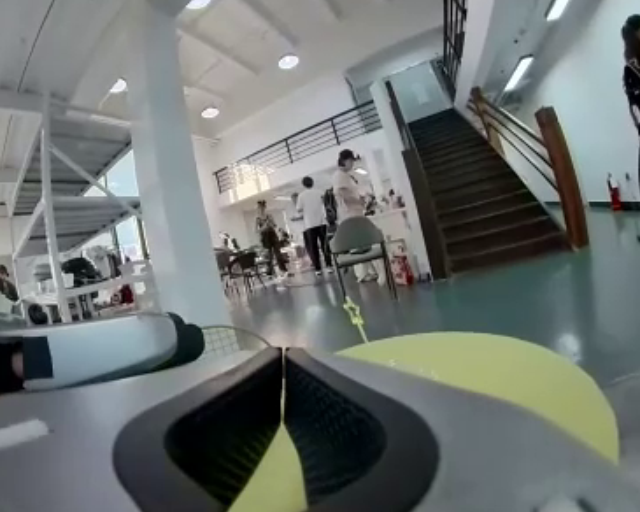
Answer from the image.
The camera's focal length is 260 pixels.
I want to know how far the spot at pixel 395,312 is from the spot at pixel 269,18. I need it in m.
Answer:
Looks like 6.60 meters.
Farther one, the spot at pixel 395,312 or the spot at pixel 295,155?
Answer:
The spot at pixel 295,155, by depth.
How far is the spot at pixel 269,18 from where the picture was taken in m?
Answer:
4.57 meters or so.
Along the viewing direction, how far away is the spot at pixel 111,118 in m?
Answer:
1.04 meters.
What depth would a depth sensor at the camera report for the spot at pixel 416,169 in m?
Answer:
Roughly 2.39 meters from the viewpoint.
Looking at this photo, is the spot at pixel 381,297 or the spot at pixel 381,349 farther from where the picture was taken?
Answer:
That's the spot at pixel 381,297.
How far does the spot at pixel 111,118 sit from the spot at pixel 295,155 in m?
Answer:
~5.92 meters
